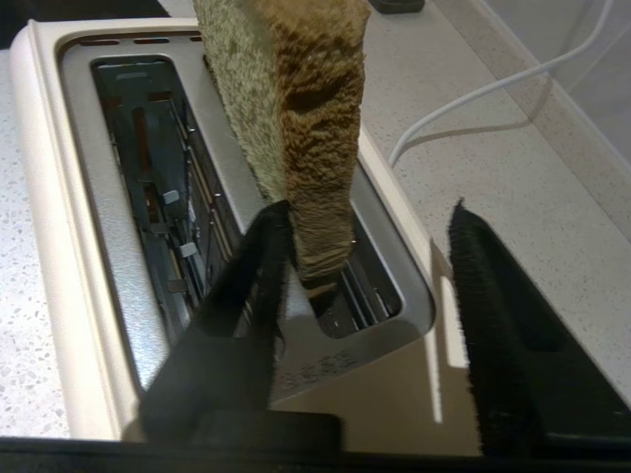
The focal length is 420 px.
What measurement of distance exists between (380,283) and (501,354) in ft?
0.221

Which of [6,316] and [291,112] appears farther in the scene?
[6,316]

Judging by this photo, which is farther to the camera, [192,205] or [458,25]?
[458,25]

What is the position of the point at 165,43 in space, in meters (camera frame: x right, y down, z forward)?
(-0.061, -0.079, 0.176)

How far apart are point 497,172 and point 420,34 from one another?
214 millimetres

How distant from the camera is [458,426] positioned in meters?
0.123

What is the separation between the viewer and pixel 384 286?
14.8cm

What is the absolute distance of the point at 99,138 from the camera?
14.7 cm

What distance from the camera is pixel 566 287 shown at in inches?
14.87

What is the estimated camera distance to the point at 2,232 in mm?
282

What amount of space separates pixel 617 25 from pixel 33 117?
1.657ft

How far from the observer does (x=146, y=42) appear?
172 millimetres

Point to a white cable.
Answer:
(498, 86)

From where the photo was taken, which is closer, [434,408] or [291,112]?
[291,112]

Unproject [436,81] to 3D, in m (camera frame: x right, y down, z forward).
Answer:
(0.140, -0.178, 0.485)

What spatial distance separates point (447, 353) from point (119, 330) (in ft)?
0.315

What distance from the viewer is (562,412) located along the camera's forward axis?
0.068 metres

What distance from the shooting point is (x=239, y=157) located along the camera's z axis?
0.160 metres
